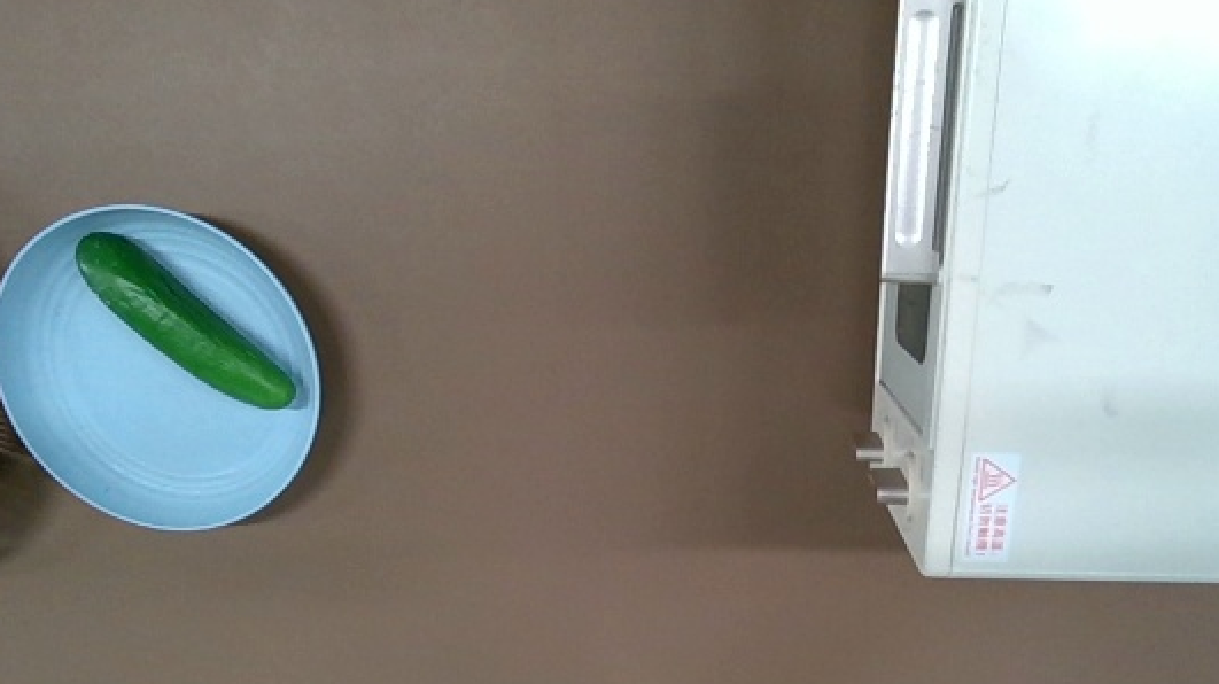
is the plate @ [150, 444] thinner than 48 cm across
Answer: yes
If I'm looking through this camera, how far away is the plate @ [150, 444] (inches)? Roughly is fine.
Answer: 25 in
